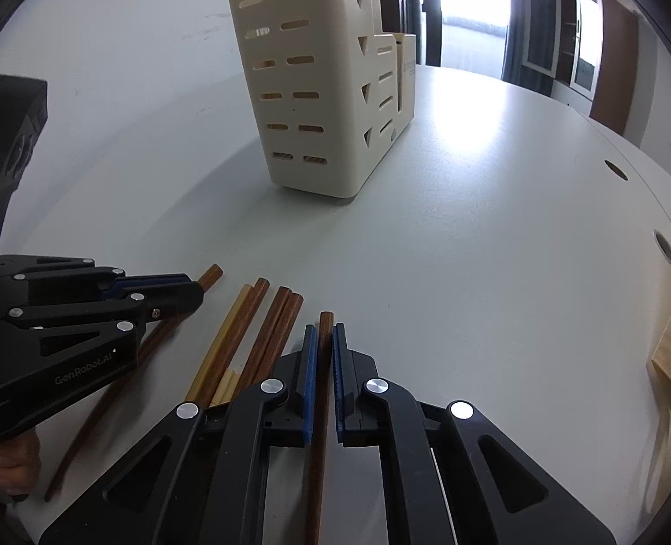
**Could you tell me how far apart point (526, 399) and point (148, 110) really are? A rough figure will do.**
The distance is about 898 mm.

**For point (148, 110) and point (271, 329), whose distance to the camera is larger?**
My answer is point (148, 110).

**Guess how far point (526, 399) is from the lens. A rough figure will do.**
Estimated at 97 mm.

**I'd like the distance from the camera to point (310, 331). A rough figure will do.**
It's roughly 113 mm from the lens.

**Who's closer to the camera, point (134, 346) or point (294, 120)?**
Closer: point (134, 346)

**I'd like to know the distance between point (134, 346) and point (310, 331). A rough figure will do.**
Looks like 72 mm.

